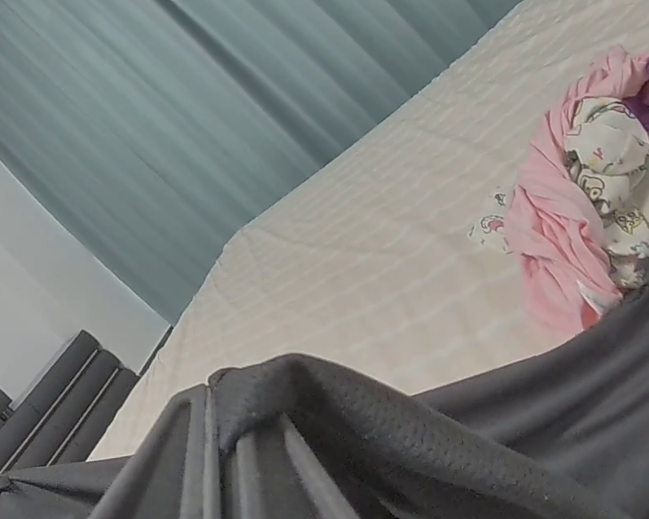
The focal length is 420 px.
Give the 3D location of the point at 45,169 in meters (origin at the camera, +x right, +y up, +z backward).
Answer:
(-1.781, 0.531, -2.272)

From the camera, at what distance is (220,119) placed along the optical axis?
1873mm

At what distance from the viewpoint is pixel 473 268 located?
587mm

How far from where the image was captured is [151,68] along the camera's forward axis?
5.741 ft

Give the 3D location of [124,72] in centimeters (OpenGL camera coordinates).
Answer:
(-96.5, 91.3, -178.0)

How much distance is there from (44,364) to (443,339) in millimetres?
2733

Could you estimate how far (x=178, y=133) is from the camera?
1952 millimetres

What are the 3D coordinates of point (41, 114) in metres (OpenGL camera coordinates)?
(-1.656, 0.825, -2.014)

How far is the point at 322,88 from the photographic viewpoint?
1.709m

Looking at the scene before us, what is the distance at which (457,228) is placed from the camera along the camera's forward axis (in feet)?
2.231

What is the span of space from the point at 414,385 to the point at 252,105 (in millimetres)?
1582

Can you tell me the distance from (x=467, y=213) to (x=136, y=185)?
203.7 centimetres

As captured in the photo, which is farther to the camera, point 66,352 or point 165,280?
point 165,280

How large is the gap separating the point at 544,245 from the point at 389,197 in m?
0.554

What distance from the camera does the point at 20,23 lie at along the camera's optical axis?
5.404ft

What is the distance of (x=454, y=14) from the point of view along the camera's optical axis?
144.8 cm

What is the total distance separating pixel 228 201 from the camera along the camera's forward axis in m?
2.173

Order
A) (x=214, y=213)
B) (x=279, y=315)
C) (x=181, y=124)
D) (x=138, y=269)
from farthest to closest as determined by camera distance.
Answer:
(x=138, y=269), (x=214, y=213), (x=181, y=124), (x=279, y=315)

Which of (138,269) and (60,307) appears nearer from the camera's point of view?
(60,307)

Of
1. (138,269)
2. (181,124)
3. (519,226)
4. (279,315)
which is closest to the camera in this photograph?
(519,226)

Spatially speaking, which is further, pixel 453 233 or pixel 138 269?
pixel 138 269

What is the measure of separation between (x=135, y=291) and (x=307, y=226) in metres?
2.038

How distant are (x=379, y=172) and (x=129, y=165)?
1.624 meters
